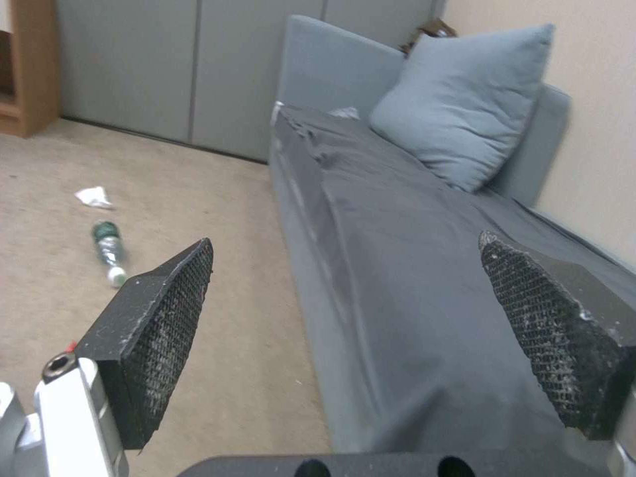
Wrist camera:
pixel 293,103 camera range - 1.376 metres
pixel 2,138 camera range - 1.030 metres
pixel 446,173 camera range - 0.912 metres
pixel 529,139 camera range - 0.931 metres
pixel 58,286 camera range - 0.597 metres
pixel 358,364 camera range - 0.425 metres
